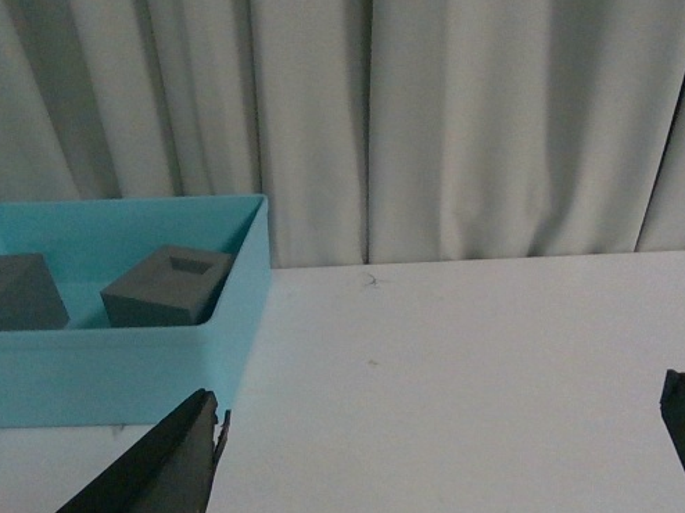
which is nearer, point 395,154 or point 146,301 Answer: point 146,301
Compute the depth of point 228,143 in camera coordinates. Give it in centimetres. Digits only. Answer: 54.0
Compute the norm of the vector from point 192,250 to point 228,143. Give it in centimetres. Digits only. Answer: 11.0
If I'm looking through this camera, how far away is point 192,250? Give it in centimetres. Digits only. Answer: 51.2
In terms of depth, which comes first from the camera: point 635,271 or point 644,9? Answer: point 644,9
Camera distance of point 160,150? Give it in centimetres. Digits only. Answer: 55.7
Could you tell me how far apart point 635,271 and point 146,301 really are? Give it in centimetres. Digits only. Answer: 51.1
